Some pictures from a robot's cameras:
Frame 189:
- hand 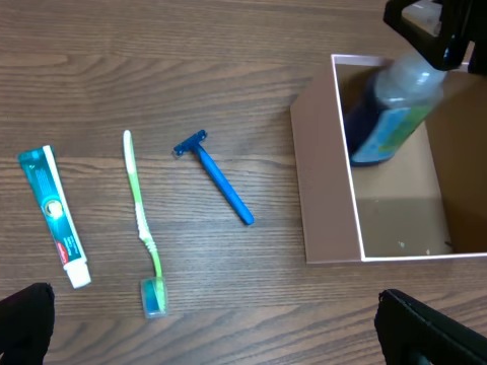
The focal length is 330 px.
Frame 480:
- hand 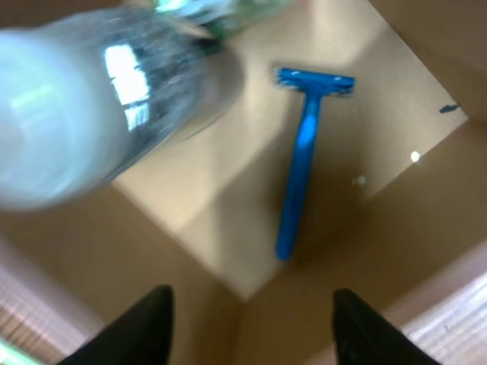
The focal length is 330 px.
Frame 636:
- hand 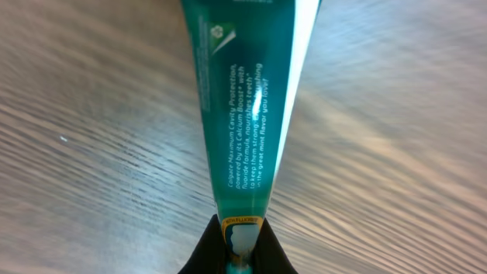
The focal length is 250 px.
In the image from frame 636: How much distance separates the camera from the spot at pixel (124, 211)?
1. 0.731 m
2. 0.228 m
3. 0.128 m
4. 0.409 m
3
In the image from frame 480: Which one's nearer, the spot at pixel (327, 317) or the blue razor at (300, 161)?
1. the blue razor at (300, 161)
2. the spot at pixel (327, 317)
2
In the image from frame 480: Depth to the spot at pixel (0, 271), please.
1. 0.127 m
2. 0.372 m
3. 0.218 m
1
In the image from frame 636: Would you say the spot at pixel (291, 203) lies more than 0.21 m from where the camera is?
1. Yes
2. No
2
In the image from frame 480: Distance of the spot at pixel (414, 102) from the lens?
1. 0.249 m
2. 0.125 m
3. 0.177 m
3
